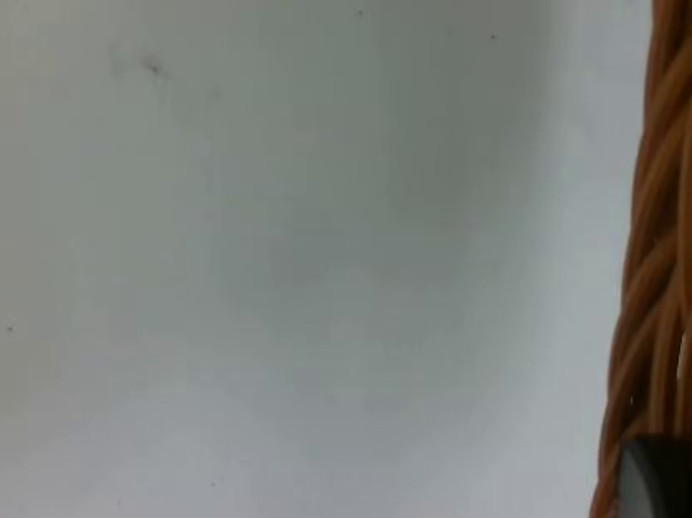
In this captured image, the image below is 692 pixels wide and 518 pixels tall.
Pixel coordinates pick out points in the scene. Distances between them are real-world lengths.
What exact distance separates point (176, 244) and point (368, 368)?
3.02 inches

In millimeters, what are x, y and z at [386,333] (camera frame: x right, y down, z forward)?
(12, 23, 311)

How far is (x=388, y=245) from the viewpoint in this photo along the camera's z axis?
0.303 m

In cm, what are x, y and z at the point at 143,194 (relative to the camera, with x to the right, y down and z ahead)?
(-5.2, -1.7, 26.0)

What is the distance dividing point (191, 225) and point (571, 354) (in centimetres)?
15.1

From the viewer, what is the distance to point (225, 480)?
29.4cm

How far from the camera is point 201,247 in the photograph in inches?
10.70

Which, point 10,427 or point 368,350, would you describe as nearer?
point 10,427

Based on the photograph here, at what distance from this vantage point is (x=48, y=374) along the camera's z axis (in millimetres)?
259

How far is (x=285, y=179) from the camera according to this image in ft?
0.917

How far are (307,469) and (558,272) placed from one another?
10.6 cm

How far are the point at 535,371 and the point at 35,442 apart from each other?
0.166m

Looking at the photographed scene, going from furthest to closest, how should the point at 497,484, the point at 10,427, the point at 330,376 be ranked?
the point at 497,484, the point at 330,376, the point at 10,427

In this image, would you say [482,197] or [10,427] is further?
[482,197]

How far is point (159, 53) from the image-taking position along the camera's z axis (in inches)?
9.95

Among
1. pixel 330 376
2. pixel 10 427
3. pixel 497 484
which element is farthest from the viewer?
pixel 497 484

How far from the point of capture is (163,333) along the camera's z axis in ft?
0.894

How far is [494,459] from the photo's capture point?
0.347m

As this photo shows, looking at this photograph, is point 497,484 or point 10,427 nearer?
point 10,427

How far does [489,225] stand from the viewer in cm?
32.0

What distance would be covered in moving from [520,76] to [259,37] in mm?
90

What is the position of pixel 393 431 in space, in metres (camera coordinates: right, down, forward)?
(0.015, 0.054, 0.322)

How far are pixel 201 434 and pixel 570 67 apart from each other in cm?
16.0
